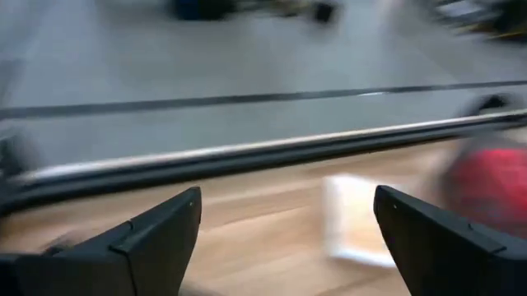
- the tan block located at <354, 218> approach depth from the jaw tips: 5.3 inches
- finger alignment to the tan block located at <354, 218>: 3.1 inches right, 4.0 inches down
